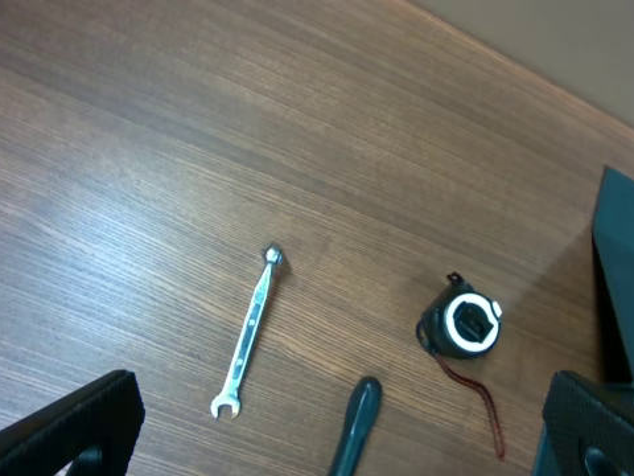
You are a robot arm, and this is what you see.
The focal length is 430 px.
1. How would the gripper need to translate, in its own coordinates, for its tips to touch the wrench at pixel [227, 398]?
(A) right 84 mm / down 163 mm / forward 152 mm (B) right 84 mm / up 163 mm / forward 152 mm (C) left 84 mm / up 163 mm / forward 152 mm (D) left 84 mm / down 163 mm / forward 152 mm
D
